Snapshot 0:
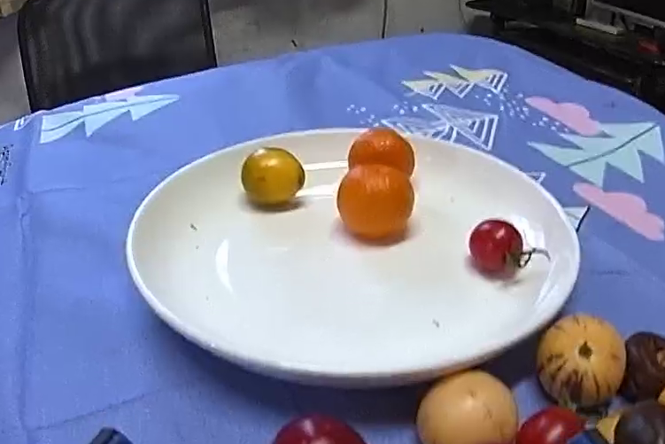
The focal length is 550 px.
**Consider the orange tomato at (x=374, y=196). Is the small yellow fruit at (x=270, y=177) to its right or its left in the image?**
left

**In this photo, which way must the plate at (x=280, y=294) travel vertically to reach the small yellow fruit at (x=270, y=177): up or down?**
up

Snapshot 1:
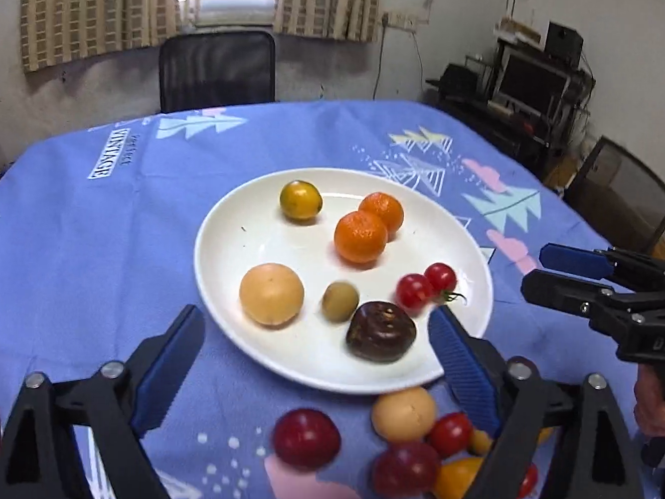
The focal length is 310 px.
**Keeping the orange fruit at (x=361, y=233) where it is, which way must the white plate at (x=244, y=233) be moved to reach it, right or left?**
right

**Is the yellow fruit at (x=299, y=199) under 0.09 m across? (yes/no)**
yes

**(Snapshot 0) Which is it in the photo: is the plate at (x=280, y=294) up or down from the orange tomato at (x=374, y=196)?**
down

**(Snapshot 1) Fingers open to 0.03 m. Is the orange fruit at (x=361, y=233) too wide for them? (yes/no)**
yes

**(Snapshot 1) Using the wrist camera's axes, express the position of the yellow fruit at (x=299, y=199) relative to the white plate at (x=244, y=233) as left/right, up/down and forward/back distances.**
right 0.052 m, up 0.032 m, forward 0.008 m

